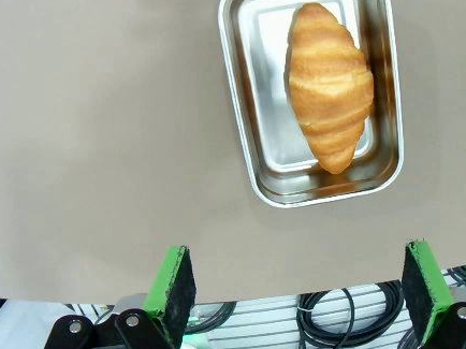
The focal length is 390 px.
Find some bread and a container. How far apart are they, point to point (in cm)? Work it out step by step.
Bread: pixel (330, 76), depth: about 29.2 cm
Container: pixel (258, 5), depth: about 31.5 cm
Difference across the image: about 8.7 cm
Depth difference = 31.5 - 29.2 = 2.3 cm
Distance = sqrt(difference across the image^2 + depth difference^2) = sqrt(8.7^2 + 2.3^2) = 9.0 cm
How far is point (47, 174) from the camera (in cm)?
35.0
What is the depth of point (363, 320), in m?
0.622
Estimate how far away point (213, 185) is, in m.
0.366
